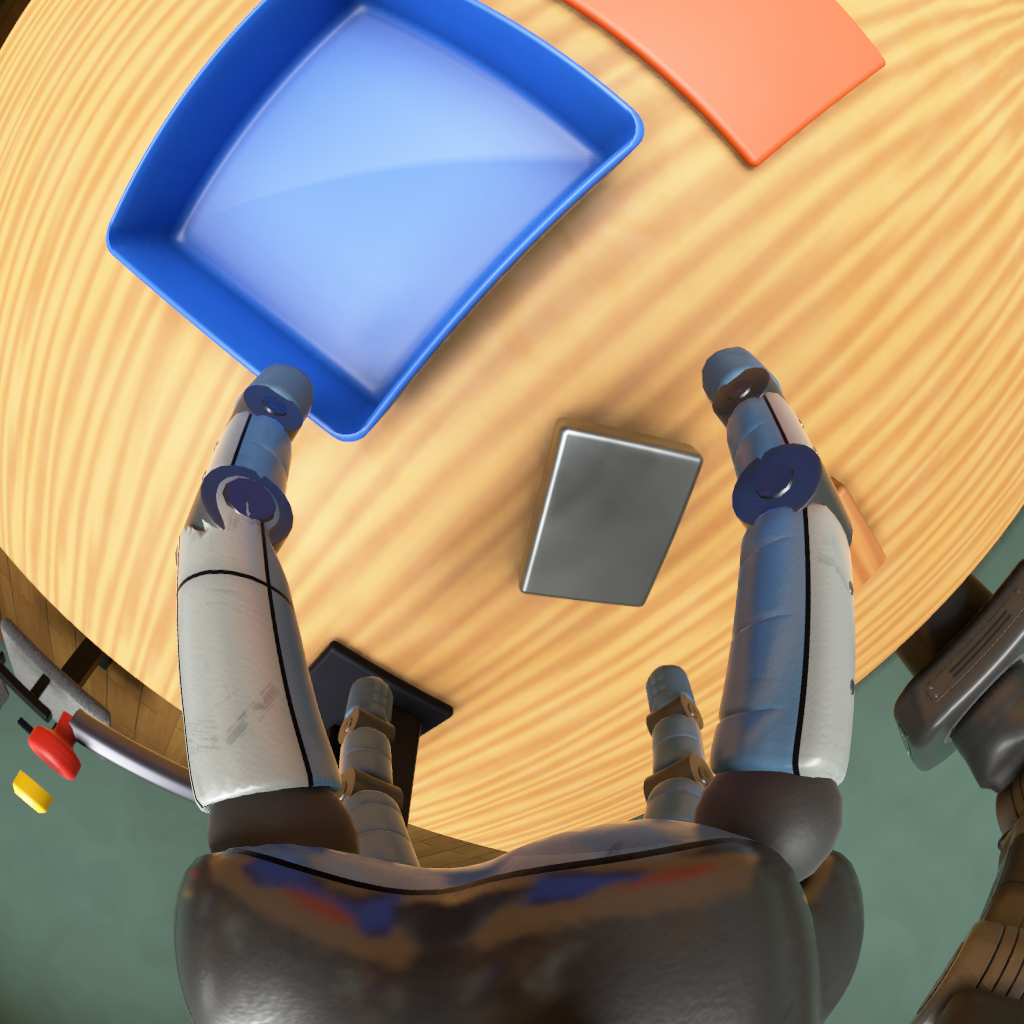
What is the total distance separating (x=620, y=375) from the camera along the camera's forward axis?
182mm

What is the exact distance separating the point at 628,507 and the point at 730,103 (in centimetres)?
19.6

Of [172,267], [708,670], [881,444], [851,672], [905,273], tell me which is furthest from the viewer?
[708,670]

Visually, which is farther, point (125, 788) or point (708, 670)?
point (125, 788)

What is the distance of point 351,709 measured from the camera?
147 mm

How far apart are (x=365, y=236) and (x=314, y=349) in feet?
0.17

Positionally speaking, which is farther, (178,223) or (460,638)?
(460,638)

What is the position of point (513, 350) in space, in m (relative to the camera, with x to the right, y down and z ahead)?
(0.001, -0.068, 0.177)

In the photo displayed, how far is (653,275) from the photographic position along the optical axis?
0.527ft

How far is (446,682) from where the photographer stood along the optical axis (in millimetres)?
275

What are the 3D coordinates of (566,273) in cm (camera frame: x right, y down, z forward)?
(2.2, -9.8, 16.1)

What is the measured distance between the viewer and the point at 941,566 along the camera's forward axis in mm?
248

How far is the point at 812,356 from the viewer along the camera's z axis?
0.17 meters

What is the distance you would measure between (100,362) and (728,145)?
13.51 inches

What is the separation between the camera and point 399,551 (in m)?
0.22

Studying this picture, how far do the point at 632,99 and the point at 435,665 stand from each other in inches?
12.77

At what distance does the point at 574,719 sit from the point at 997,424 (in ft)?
1.38

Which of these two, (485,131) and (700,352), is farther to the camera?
(700,352)

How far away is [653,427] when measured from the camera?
0.637 feet

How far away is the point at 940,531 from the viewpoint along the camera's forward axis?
23.0 centimetres

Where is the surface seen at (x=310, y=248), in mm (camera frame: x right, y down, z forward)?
(-85, -111, 147)

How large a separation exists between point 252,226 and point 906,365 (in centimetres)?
34.9

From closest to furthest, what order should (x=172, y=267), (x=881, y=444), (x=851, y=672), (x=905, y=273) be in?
1. (x=851, y=672)
2. (x=172, y=267)
3. (x=905, y=273)
4. (x=881, y=444)
